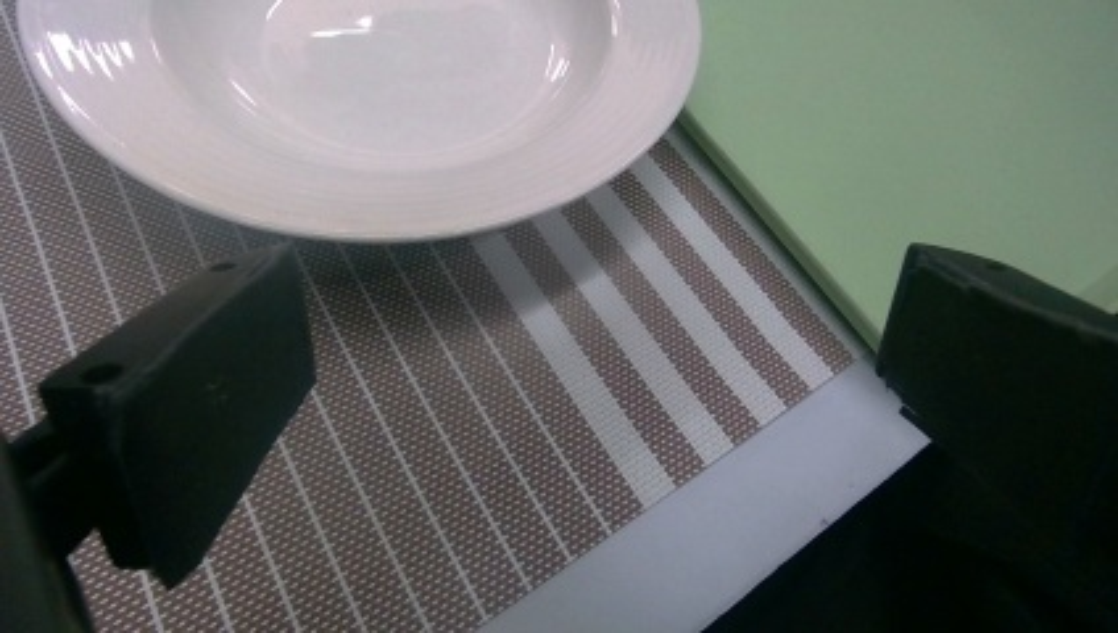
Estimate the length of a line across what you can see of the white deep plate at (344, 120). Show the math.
Real size ~ 16.2 cm
Edge pixels: (67, 120), (671, 120)
Apparent size = 671 - 67 = 604 px
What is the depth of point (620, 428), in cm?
16.5
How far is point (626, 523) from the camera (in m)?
0.153
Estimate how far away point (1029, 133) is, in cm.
25.6
